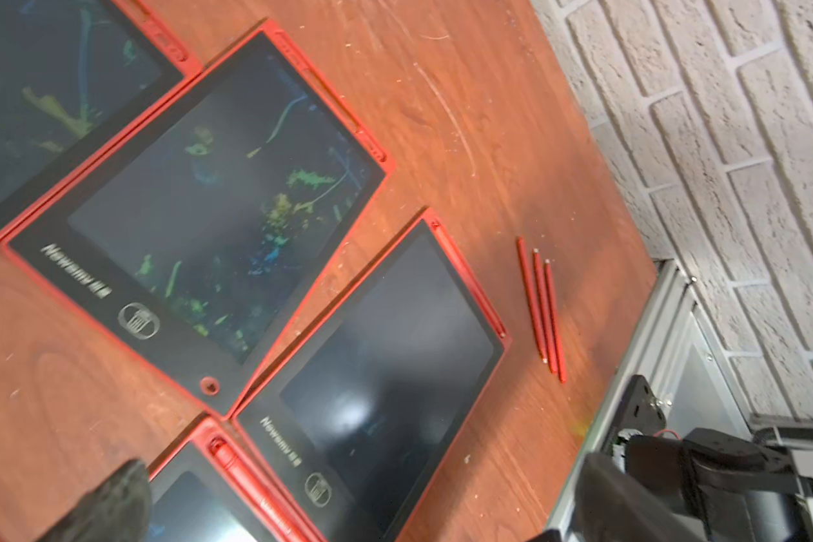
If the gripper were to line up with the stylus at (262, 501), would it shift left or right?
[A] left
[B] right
[A] left
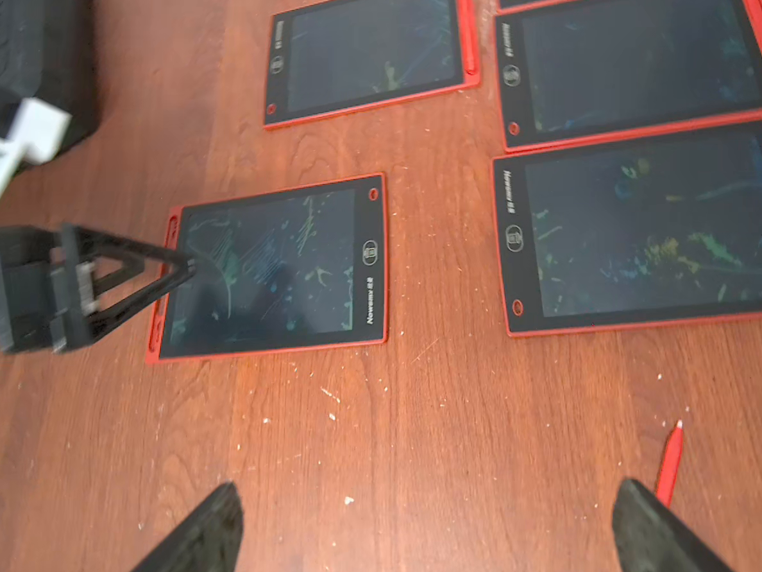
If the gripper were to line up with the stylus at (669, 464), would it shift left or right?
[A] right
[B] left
[A] right
